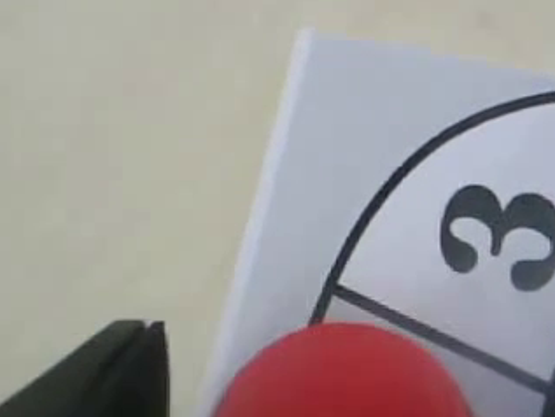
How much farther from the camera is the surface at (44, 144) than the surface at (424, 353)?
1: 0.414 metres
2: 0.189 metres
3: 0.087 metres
3: 0.087 metres
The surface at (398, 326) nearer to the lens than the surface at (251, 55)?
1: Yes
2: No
1: Yes
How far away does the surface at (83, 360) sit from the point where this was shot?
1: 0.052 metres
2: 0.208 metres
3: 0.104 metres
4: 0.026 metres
3: 0.104 metres
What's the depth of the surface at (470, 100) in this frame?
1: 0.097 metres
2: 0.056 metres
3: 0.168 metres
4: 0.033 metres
3: 0.168 metres
